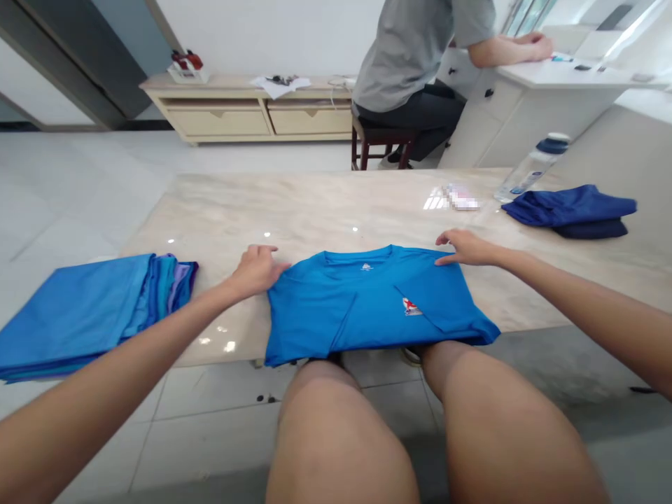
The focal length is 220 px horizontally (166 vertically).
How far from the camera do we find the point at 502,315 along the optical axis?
39.6 cm

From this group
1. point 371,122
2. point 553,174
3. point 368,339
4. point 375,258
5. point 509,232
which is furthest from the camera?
point 371,122

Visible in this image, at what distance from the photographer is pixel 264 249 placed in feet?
1.456

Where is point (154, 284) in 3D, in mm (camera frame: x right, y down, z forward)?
(-317, 78, 429)

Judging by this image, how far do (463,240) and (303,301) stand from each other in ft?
1.151

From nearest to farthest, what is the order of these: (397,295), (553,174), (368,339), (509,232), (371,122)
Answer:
(368,339) → (397,295) → (509,232) → (553,174) → (371,122)

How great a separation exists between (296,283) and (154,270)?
0.831 ft

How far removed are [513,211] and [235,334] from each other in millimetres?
782

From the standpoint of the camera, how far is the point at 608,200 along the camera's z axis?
1.587 ft

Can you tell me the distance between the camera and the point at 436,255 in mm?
486

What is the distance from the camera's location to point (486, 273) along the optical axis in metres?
0.453

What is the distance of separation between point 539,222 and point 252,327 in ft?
2.455

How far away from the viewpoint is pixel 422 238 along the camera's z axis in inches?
21.38

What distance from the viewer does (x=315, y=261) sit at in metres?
0.497

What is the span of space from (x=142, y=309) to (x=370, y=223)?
509 mm

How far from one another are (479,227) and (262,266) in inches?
22.90

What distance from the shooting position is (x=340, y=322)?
16.03 inches

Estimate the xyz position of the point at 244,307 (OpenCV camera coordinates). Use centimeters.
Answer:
(-17.0, 14.0, 43.8)

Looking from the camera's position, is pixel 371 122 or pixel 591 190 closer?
pixel 591 190

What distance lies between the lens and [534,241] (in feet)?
1.708

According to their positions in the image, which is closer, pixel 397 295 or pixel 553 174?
pixel 397 295

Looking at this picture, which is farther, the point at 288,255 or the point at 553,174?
the point at 553,174

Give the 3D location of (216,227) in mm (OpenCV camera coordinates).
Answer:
(-308, -84, 615)
